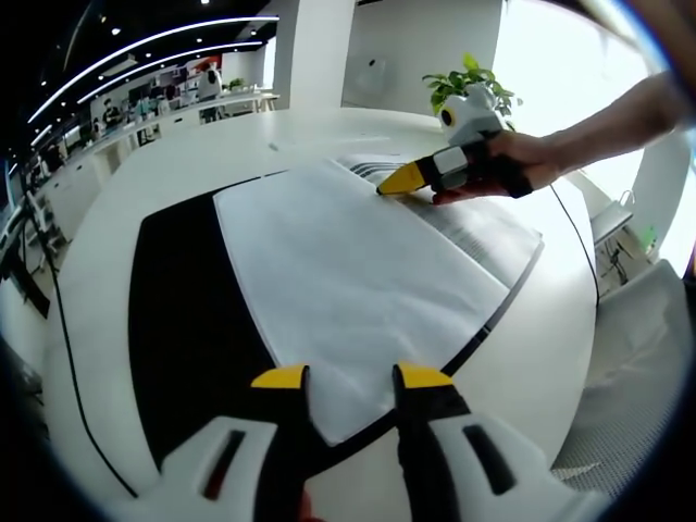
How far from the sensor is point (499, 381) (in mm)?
124

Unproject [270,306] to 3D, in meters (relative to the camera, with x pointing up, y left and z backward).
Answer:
(-0.031, 0.057, -0.152)

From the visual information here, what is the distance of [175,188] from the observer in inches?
10.54

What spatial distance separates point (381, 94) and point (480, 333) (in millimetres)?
3347

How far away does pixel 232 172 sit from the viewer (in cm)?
30.9

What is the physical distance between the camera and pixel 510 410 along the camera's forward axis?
10.6 centimetres

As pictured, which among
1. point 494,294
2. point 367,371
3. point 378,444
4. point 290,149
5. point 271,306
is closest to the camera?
point 378,444

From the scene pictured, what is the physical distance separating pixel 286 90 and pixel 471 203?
111.32 inches

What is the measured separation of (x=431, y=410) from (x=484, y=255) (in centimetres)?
18.6

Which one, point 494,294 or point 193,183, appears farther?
point 193,183

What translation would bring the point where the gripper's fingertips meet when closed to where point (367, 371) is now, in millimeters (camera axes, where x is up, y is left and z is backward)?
(-7, -6, -10)

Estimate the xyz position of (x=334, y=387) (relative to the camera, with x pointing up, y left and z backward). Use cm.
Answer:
(-7.2, 1.0, -11.7)

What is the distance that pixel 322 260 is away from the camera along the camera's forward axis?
0.615 ft

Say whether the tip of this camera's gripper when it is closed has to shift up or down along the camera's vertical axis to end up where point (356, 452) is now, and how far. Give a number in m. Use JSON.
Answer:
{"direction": "down", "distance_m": 0.044}

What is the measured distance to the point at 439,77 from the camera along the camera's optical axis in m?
0.636

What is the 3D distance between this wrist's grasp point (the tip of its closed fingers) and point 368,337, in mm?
29

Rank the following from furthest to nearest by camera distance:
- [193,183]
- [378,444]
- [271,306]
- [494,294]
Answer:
[193,183], [494,294], [271,306], [378,444]

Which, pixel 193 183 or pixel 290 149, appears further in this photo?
pixel 290 149

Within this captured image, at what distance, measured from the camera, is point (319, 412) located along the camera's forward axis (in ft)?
0.345

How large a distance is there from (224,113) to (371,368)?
457.4 cm

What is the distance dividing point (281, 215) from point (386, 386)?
187 millimetres

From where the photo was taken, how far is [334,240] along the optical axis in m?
0.205

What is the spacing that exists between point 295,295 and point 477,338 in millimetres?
141

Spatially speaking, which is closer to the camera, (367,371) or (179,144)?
(367,371)

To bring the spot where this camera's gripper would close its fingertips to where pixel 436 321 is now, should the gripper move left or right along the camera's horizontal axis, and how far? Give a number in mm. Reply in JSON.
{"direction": "right", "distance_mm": 58}

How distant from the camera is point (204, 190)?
0.264 m

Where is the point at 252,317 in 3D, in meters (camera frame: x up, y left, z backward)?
(-0.038, 0.068, -0.144)
